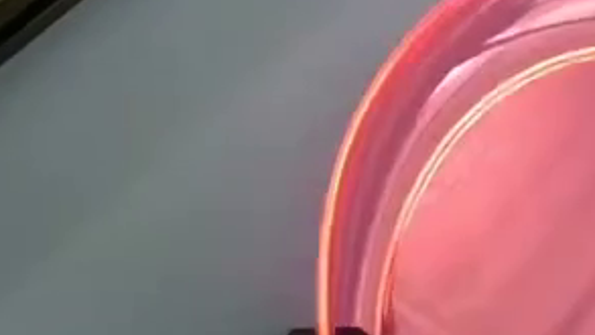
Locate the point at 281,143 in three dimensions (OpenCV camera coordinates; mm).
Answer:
(-3, -4, 105)

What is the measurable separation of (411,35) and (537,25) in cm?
3.0

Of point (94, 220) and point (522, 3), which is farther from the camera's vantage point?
point (522, 3)

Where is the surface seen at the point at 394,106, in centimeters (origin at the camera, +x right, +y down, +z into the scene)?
(1.6, -1.0, 11.4)

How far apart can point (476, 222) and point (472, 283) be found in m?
0.01

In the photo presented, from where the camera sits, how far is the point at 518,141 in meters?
0.12

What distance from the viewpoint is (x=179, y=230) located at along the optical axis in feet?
0.32

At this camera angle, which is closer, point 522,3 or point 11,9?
point 11,9

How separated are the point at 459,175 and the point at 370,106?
0.02 meters

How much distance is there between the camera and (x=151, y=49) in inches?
3.98

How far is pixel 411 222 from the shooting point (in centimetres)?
11.5

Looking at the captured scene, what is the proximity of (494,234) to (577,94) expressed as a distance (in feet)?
0.11

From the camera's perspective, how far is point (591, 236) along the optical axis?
12.3cm

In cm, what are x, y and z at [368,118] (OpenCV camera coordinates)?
(1.1, -0.8, 11.0)

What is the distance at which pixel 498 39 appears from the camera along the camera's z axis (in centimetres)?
12.4

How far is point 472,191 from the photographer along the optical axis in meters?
0.12

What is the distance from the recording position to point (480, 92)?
0.406 feet

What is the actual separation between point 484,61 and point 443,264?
0.04 meters

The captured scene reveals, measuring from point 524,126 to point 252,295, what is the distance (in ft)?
0.20

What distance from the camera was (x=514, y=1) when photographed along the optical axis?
0.403ft
